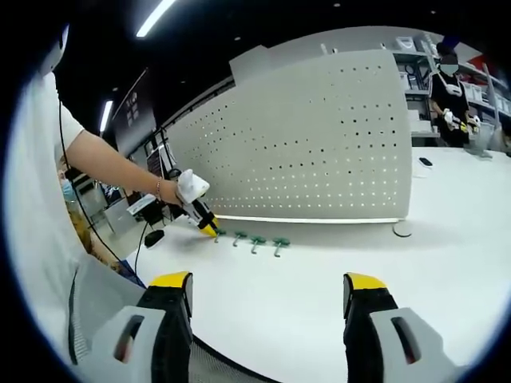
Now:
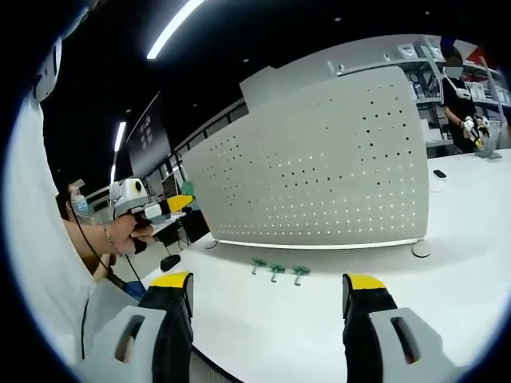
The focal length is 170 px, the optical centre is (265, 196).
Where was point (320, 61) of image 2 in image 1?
[314, 43]
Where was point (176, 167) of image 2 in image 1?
[161, 145]
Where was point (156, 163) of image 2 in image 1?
[141, 140]
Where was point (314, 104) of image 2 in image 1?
[300, 80]
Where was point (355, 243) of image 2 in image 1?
[336, 218]
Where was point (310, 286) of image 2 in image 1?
[291, 257]
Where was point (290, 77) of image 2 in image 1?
[281, 57]
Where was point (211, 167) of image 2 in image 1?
[196, 140]
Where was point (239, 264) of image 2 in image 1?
[220, 237]
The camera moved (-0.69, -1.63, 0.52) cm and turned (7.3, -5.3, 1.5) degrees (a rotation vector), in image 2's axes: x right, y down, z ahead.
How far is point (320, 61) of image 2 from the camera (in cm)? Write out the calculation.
Match in image 1: (314, 43)
Lens distortion: too large to triangulate
Depth by eye ~ 199.3 cm
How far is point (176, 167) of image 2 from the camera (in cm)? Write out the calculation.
Match in image 1: (161, 145)
Lens distortion: too large to triangulate
Depth by eye ~ 534.2 cm
